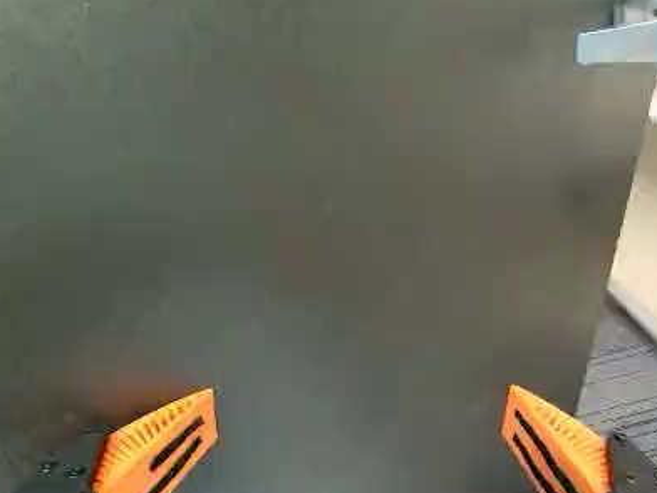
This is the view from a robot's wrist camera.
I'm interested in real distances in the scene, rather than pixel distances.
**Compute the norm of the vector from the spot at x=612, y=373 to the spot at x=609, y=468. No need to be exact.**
122 centimetres

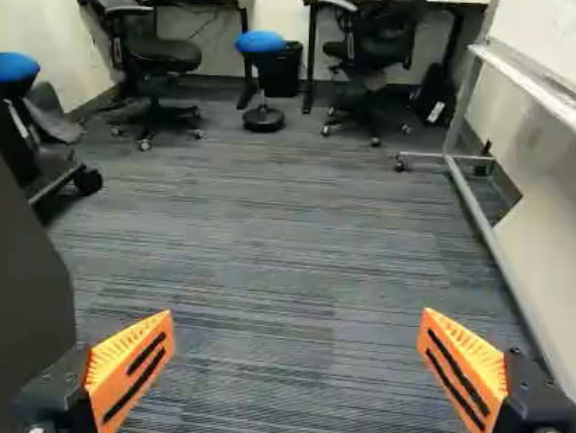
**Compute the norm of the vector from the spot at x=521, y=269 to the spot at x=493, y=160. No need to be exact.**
90 centimetres

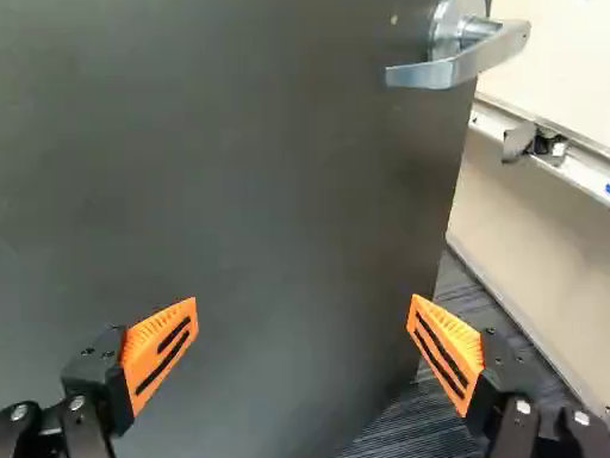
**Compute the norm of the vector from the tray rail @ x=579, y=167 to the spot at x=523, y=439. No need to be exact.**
77 centimetres

